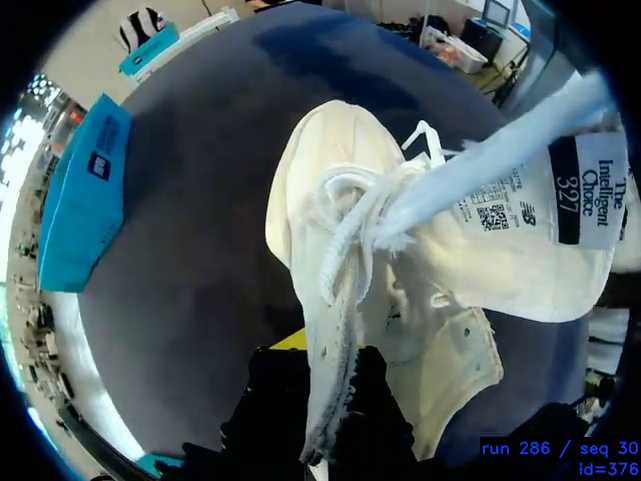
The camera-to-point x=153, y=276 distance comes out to 21.5 cm.
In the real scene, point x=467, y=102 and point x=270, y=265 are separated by 36.3 cm, point to point.
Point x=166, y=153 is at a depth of 25.2 cm.
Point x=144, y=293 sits 21.3 cm from the camera.
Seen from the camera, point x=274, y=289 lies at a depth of 19.4 cm.
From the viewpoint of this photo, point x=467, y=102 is 20.8 cm away.
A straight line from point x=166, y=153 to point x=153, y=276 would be 19.3 cm long.
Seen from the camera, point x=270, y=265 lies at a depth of 19.8 cm.
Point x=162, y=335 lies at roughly 20.0 cm from the camera.
